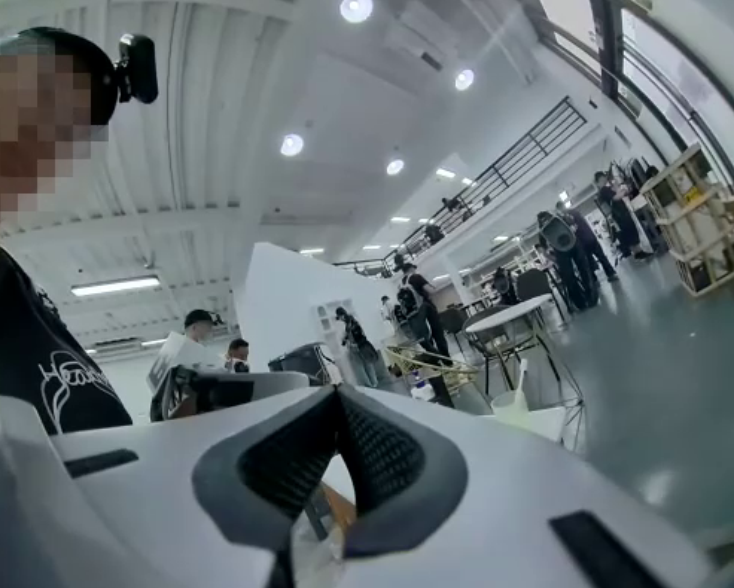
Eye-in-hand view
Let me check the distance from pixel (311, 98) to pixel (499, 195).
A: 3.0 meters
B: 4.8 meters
B
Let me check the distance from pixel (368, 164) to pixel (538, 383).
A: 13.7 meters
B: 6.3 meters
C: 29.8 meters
B
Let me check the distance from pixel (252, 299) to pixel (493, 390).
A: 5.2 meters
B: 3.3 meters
B
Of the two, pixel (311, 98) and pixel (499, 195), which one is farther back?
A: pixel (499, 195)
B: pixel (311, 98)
A
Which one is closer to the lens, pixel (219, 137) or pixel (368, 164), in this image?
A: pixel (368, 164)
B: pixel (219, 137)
B
